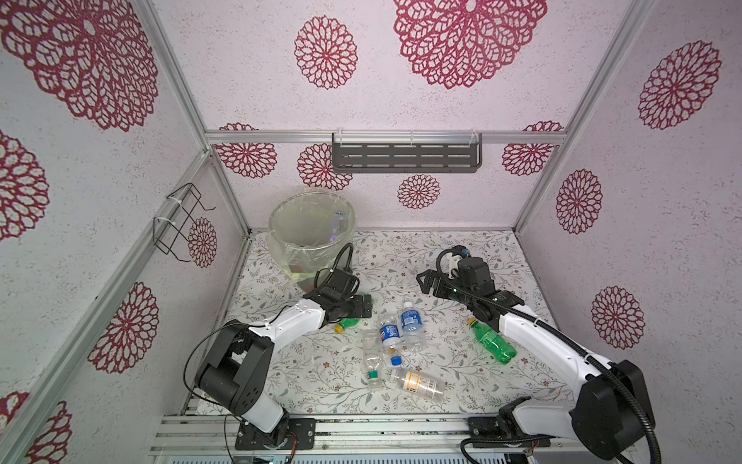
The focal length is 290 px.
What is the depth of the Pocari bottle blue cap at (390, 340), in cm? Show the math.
Opposite edges: (387, 314), (393, 367)
Real span ≈ 17.1 cm
Span in the image = √((393 - 387)² + (367 - 314)²) = 53 px
Depth = focal length · real span / span in the image = 290 · 17.1 / 53 = 93.6 cm
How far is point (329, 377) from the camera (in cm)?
84.6
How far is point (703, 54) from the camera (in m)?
0.58
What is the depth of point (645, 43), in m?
0.71
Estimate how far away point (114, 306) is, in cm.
59.8
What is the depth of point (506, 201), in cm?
117.2
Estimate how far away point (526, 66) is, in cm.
80.8
